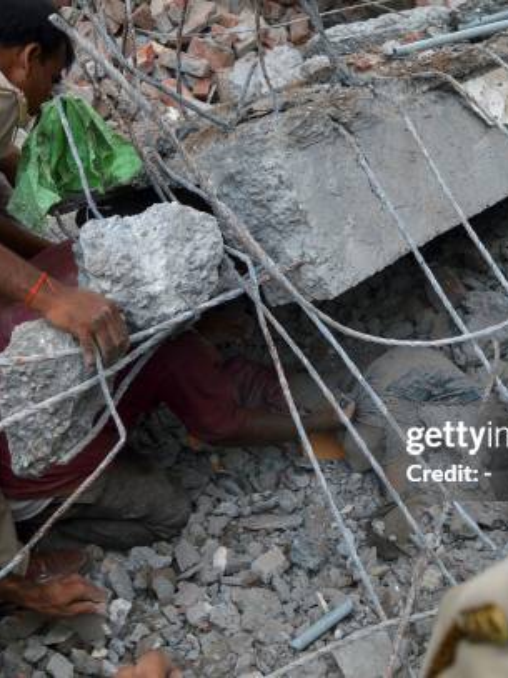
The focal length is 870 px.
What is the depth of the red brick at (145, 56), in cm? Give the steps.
Edge pixels: (146, 42), (146, 73)
True span ≈ 18.6 cm
Span in pixels = 73 − 42 = 31 px
Distance = focal length × true span / span in pixels = 870 × 18.6 / 31 = 522.0 cm
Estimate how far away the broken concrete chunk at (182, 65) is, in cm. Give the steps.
Edge pixels: (157, 54), (212, 72)
True span ≈ 34.3 cm
Span in pixels = √((212 − 157)² + (72 − 54)²) = 58 px
Distance = focal length × true span / span in pixels = 870 × 34.3 / 58 = 514.5 cm
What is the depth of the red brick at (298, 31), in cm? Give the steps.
Edge pixels: (300, 13), (300, 44)
True span ≈ 20.2 cm
Span in pixels = 44 − 13 = 31 px
Distance = focal length × true span / span in pixels = 870 × 20.2 / 31 = 566.9 cm
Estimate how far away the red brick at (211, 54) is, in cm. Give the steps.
Edge pixels: (193, 37), (231, 65)
True span ≈ 29.2 cm
Span in pixels = √((231 − 193)² + (65 − 37)²) = 47 px
Distance = focal length × true span / span in pixels = 870 × 29.2 / 47 = 540.5 cm
